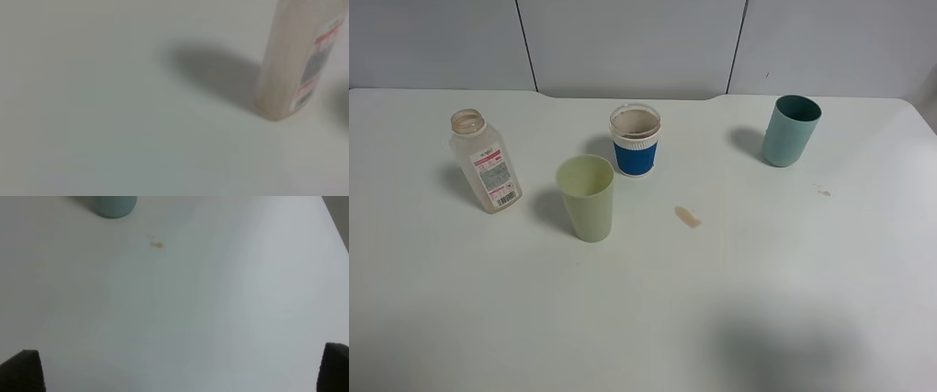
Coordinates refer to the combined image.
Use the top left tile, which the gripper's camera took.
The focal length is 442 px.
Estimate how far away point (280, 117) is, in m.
0.41
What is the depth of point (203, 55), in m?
0.47
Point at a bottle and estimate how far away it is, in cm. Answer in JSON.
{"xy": [302, 44], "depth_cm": 34.1}
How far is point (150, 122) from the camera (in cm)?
41.2
